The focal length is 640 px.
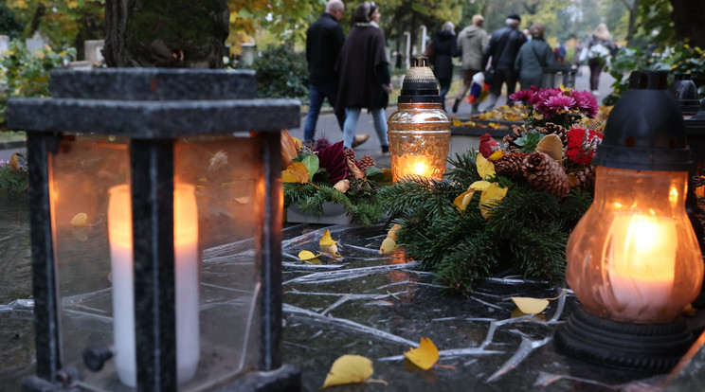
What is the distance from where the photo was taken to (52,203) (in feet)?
4.33

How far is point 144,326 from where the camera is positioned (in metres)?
1.19

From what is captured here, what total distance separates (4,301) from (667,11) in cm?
1230

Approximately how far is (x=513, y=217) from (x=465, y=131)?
464 cm

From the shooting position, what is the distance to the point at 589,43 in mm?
22391

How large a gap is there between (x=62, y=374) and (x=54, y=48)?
23.8 metres

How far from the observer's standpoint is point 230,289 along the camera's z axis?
4.90 feet

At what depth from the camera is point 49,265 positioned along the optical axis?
51.8 inches

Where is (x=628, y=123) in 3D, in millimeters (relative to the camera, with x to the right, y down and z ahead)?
(679, -178, 1586)

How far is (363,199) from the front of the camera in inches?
144

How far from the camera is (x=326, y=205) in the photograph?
11.5 ft

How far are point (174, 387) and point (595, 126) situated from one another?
2908 millimetres

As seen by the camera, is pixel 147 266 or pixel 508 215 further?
pixel 508 215

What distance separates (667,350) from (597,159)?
52 centimetres

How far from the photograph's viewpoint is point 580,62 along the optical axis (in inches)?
1120

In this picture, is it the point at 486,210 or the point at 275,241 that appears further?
the point at 486,210

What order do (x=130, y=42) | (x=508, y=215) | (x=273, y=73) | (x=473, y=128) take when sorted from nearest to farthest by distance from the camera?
(x=508, y=215), (x=130, y=42), (x=473, y=128), (x=273, y=73)

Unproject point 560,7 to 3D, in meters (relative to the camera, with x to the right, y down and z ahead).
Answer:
(19.39, -17.63, 60.12)

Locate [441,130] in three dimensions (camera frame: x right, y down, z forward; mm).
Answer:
(528, -393, 3846)

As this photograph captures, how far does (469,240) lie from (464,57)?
12.3 meters

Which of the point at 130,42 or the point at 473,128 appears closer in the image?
the point at 130,42

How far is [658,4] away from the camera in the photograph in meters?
11.0

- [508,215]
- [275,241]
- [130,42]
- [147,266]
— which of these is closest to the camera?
[147,266]
